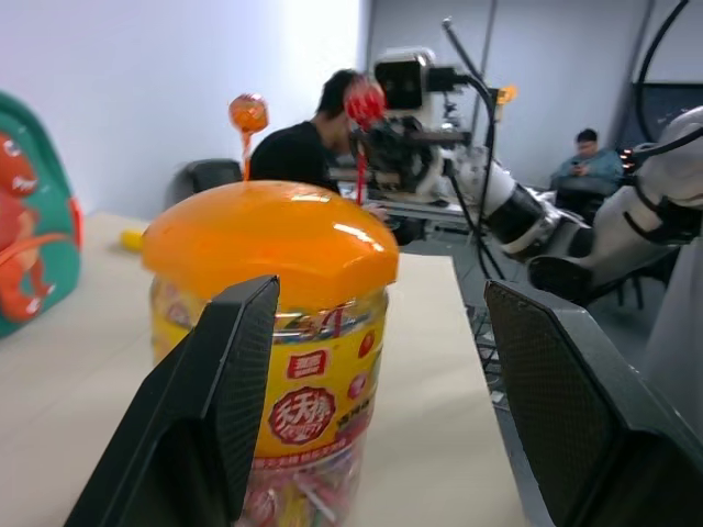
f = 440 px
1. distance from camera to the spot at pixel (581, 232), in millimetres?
419 millimetres
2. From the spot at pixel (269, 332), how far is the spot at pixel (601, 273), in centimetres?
40.3 centimetres
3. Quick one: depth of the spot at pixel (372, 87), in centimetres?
28.6 centimetres
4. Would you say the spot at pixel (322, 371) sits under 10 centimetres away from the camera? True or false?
false
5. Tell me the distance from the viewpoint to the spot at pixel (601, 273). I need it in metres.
0.407 metres
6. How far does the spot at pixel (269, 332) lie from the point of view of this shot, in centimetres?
9.6 centimetres
